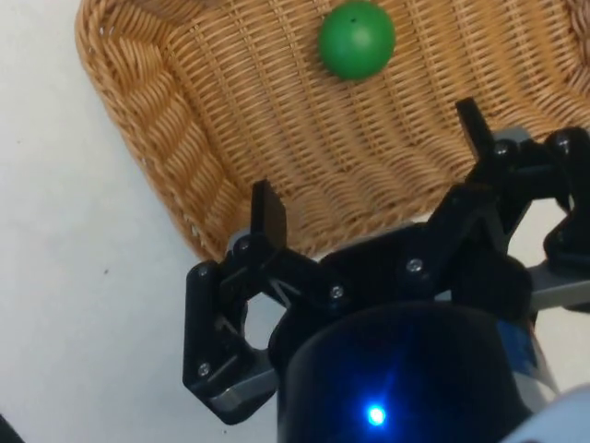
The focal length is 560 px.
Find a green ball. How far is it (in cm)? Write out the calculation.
Location: (357, 39)
Edges: (317, 40), (394, 40)
Size in pixels = 394 - 317 = 77 px
Physical size ≈ 4.6 cm
Distance from the camera = focal length · physical size / size in pixels = 560 · 4.6 / 77 = 33.5 cm
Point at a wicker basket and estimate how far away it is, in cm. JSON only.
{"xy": [167, 149], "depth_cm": 33.6}
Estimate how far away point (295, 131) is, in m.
0.370
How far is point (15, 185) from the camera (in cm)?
41.1
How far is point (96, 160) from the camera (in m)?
0.402
